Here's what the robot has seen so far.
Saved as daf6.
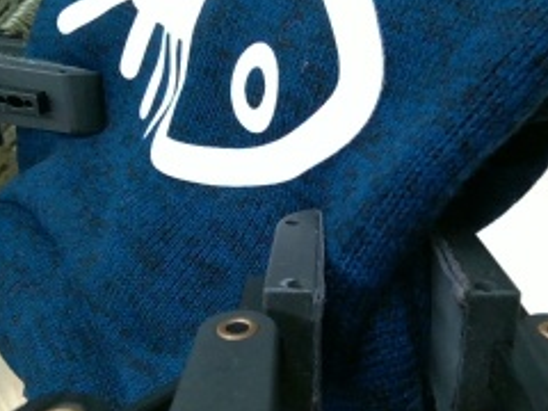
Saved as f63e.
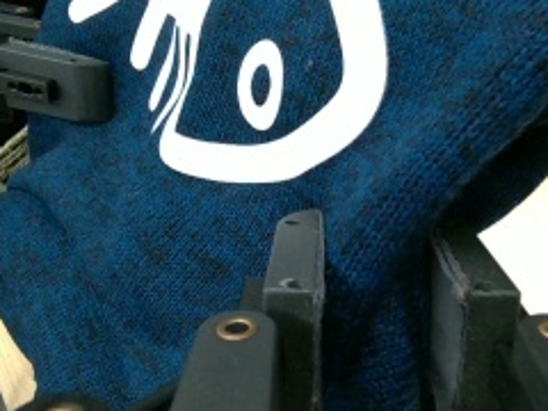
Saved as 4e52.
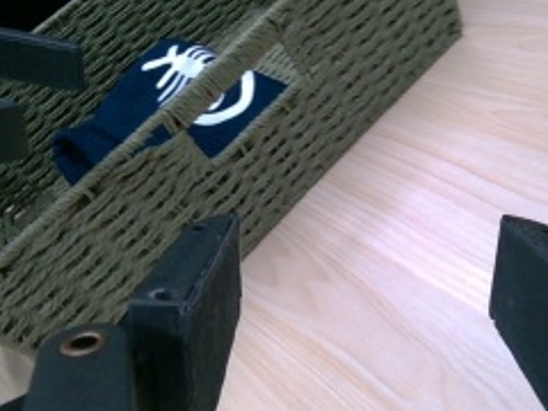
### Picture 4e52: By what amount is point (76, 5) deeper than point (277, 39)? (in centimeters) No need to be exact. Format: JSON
{"estimate_cm": 17}

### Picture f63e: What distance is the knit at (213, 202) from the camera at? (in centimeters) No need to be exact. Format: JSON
{"estimate_cm": 14}

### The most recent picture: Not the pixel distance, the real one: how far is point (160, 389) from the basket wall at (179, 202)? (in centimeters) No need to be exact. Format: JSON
{"estimate_cm": 23}

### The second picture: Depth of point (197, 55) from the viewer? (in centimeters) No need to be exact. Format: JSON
{"estimate_cm": 15}

